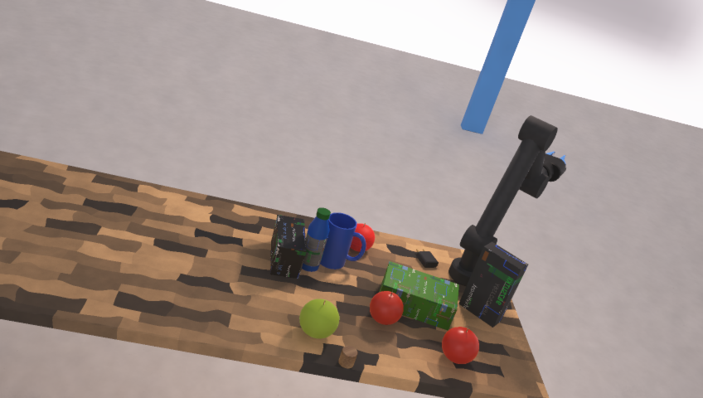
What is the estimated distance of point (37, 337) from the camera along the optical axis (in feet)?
6.328

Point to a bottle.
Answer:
(316, 240)

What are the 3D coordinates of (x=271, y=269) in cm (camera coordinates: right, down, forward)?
(-17.5, 15.4, 140.4)

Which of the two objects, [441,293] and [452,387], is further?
[441,293]

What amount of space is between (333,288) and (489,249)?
356 mm

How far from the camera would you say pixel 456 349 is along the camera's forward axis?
4.193ft

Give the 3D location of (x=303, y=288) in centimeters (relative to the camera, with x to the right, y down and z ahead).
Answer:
(-10.4, 19.6, 139.6)

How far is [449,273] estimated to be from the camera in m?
1.590

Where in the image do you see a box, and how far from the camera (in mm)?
(492, 283), 1427 mm

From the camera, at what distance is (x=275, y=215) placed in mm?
1621

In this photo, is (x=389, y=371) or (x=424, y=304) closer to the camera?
(x=389, y=371)

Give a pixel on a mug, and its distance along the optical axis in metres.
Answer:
(341,241), 1.450 metres

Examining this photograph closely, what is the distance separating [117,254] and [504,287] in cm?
83.1

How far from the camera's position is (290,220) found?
4.833ft

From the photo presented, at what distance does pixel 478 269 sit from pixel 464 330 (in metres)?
0.185

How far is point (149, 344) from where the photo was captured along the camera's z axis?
117.7 cm

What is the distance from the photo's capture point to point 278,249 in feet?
4.516

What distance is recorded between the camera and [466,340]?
1282 mm

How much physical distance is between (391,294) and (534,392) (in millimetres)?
348

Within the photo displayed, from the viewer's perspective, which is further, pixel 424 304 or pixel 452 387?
pixel 424 304
